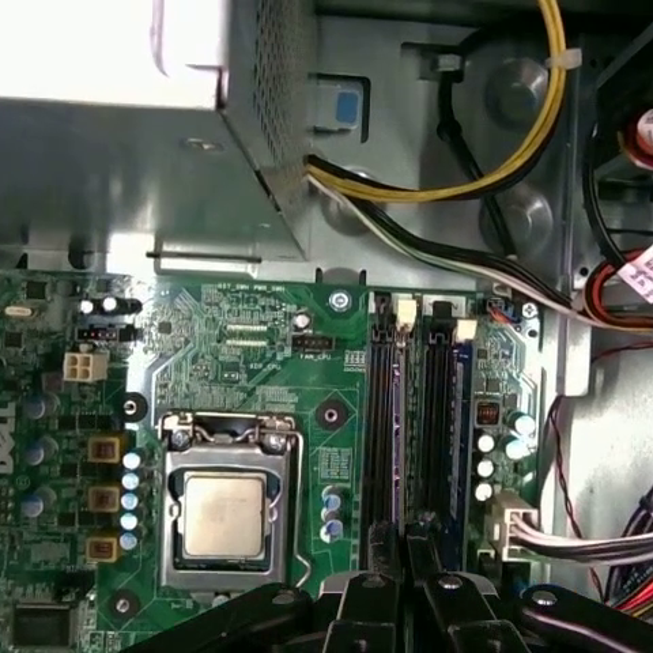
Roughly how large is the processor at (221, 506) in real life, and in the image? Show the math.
Actual span ≈ 3.3 cm
Opposite edges: (220, 559), (223, 472)
Apparent span = sqrt((223 - 220)^2 + (559 - 472)^2) = 87 px
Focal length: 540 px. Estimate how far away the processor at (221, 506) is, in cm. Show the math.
Depth = focal length * actual span / apparent span = 540 * 3.3 / 87 = 20.5 cm
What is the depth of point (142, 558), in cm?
20.1
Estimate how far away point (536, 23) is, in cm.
21.1
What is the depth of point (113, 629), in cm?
20.1
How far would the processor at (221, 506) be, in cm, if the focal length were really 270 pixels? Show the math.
Depth = focal length * actual span / apparent span = 270 * 3.3 / 87 = 10.2 cm
